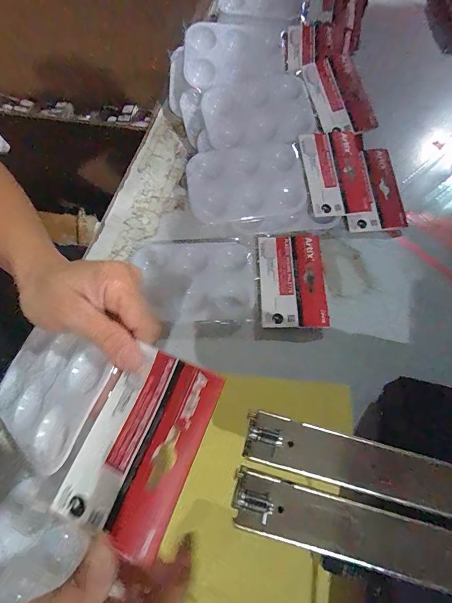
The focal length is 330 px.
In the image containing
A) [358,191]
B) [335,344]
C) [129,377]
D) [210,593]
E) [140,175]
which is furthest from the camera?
[140,175]

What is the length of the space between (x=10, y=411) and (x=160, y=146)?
13.32 inches

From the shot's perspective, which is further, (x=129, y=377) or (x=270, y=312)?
(x=270, y=312)

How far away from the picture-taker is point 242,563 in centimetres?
25.2

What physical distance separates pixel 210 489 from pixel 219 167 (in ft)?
1.042

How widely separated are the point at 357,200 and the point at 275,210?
0.090m

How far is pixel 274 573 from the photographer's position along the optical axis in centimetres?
24.8

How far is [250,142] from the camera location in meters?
0.375

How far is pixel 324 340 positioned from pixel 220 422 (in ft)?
0.395

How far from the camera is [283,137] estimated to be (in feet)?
1.216

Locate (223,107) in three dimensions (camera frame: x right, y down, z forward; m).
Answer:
(-0.003, -0.229, 0.389)

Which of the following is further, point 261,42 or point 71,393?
point 261,42

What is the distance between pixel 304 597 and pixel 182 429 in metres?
0.172

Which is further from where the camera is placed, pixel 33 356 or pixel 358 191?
pixel 358 191

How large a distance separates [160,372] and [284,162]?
27.7cm

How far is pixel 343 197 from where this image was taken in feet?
1.182

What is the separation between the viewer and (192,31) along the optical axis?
40.6 centimetres

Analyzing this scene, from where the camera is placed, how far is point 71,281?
0.688 feet

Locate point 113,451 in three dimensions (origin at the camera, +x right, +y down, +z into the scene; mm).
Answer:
(-63, 84, 188)

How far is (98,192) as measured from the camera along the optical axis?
622mm

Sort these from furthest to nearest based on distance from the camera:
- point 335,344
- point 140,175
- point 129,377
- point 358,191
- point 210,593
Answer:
point 140,175 > point 358,191 > point 335,344 > point 210,593 > point 129,377

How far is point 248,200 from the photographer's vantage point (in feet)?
1.189

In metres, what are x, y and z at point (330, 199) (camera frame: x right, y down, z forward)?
(0.113, -0.110, 0.357)
